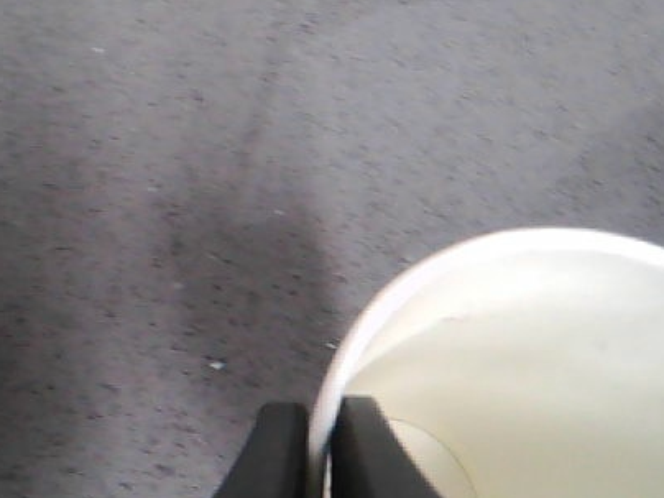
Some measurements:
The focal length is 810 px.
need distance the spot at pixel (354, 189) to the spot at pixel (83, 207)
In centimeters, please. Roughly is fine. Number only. 12
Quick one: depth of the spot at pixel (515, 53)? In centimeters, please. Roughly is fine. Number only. 44
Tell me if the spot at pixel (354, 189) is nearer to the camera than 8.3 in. No
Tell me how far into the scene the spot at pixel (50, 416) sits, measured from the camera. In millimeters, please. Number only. 294
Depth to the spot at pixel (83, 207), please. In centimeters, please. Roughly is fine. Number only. 33
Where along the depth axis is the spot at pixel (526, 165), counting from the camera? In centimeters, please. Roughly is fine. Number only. 41
